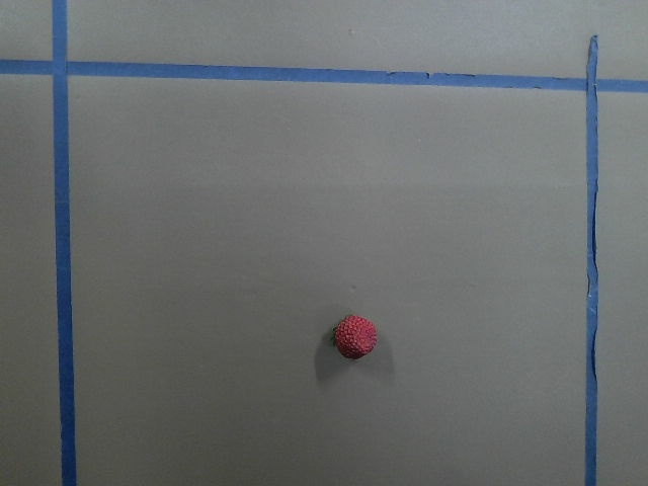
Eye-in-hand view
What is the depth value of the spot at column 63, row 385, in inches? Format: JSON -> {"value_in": 13.0}
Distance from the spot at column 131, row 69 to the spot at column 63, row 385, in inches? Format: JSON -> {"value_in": 9.0}
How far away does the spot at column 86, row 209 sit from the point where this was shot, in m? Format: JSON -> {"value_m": 0.330}
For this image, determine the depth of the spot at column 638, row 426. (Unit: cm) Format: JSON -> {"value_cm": 38.3}
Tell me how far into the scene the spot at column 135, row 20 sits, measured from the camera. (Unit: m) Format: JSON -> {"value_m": 0.331}
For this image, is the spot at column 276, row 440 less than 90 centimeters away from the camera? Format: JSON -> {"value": true}
